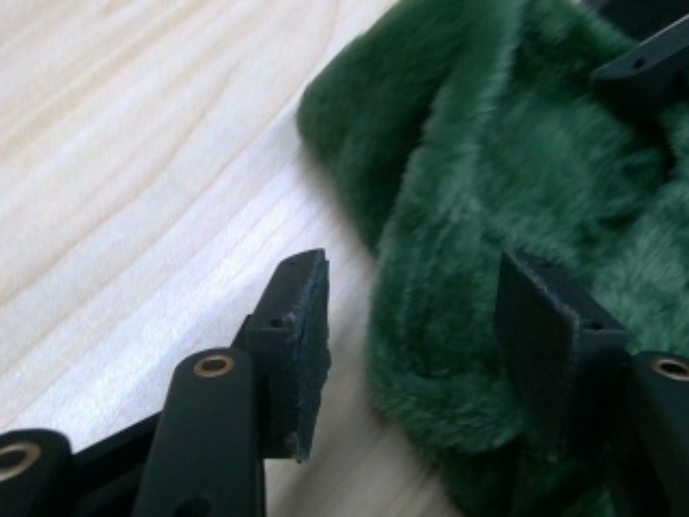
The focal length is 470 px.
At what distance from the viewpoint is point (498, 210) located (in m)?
0.118

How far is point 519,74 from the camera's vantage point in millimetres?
139

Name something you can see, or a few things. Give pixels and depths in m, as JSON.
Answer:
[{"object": "fur", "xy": [519, 162], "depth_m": 0.134}]

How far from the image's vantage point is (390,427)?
118 mm

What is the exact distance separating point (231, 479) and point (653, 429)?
5.1 centimetres

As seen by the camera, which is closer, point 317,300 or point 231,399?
point 231,399

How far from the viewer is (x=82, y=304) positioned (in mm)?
125

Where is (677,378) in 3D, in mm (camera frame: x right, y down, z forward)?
(45, 16, 61)

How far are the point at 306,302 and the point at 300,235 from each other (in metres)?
0.056

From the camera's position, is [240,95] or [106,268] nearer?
[106,268]

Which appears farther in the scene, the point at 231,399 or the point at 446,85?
the point at 446,85

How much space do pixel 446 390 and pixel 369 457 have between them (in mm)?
28

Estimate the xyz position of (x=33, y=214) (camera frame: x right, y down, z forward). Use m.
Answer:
(-0.085, -0.012, 0.133)

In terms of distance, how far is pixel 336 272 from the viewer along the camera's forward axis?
5.20 inches

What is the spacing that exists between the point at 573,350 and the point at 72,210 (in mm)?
131

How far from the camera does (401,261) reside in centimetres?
11.1

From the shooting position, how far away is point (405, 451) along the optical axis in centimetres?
11.6

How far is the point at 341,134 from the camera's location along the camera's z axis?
0.132m
